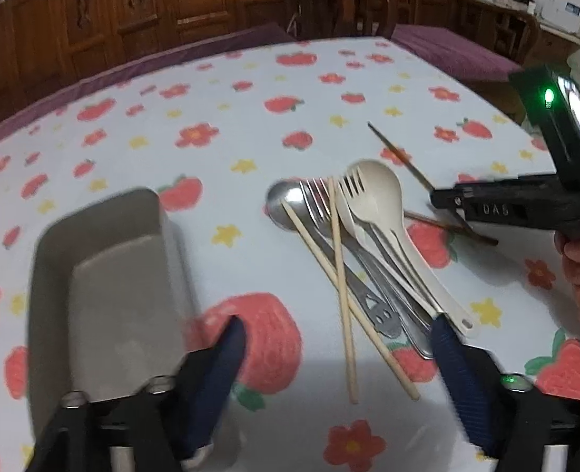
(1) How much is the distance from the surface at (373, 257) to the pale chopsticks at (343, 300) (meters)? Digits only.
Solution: 0.048
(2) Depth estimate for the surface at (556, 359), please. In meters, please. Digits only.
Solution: 0.175
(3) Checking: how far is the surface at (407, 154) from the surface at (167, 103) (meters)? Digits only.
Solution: 0.370
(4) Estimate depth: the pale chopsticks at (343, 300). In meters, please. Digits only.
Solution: 0.228
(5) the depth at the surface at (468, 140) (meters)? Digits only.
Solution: 0.361
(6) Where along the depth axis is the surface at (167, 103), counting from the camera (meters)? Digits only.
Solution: 0.459
